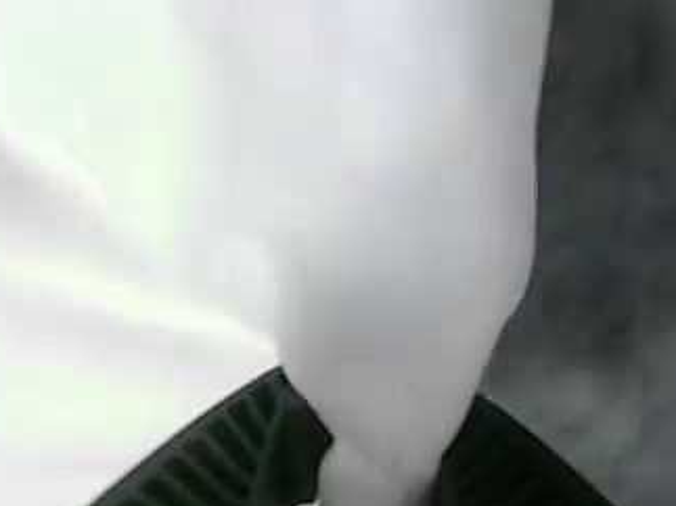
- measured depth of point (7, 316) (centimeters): 15.5
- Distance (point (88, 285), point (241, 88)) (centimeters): 4.1
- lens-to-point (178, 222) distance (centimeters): 14.5
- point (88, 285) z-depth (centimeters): 15.1
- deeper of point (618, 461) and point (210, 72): point (618, 461)
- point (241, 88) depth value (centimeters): 13.5
